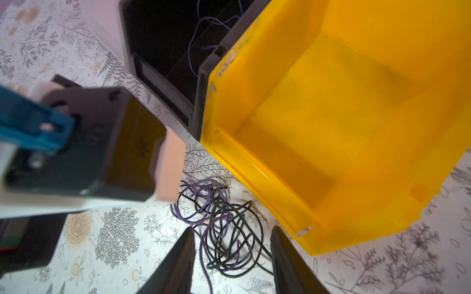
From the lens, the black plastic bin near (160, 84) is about 164 mm away.
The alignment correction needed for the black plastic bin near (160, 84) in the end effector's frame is 73 mm to the left and 64 mm up.
